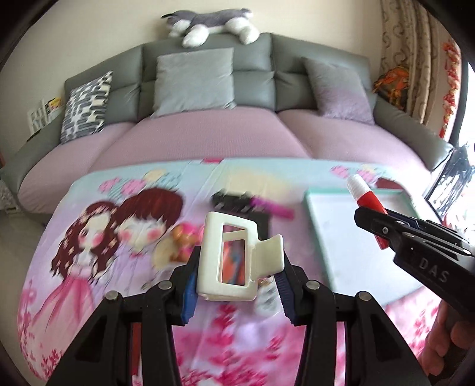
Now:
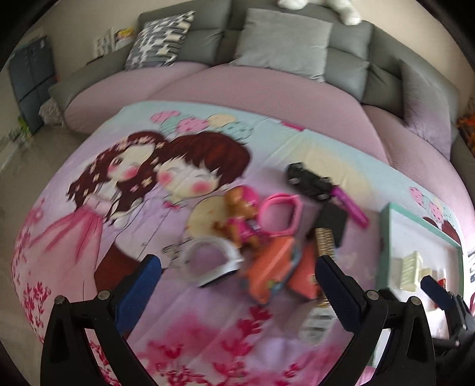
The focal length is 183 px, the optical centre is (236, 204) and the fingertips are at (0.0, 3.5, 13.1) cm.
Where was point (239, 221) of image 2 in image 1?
[185, 249]
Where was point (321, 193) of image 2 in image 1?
[243, 207]
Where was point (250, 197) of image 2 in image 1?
[188, 230]
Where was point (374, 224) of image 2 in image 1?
[300, 212]
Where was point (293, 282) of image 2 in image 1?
[243, 279]
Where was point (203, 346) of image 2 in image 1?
[196, 348]
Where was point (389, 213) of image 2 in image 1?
[307, 199]
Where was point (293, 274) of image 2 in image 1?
[239, 273]
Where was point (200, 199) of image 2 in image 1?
[156, 243]
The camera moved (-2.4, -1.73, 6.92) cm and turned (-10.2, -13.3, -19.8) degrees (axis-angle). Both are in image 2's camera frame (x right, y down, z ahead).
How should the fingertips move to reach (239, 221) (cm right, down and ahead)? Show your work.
In image 1: (185, 249)
Lens distortion: too large to triangulate
Depth ~ 19.2 cm
Right of the camera = (x - centre x) * depth / focal length = (239 - 236) * 19.2 / 183 = 0.3 cm
Down from the camera = (y - centre y) * depth / focal length = (221 - 204) * 19.2 / 183 = 1.8 cm
Offset = (right, down, depth) - fingertips = (0.3, 1.8, 19.2) - (0.0, 3.5, 13.1) = (0.3, -1.7, 6.1) cm
Between the fingers? no
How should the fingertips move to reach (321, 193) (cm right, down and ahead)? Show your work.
In image 1: (243, 207)
Lens distortion: too large to triangulate
Depth ~ 21.9 cm
Right of the camera ~ 11.0 cm
Down from the camera ~ -1.5 cm
Offset = (right, down, depth) - fingertips = (11.0, -1.5, 21.9) - (0.0, 3.5, 13.1) = (11.0, -5.0, 8.8) cm
Between the fingers? no
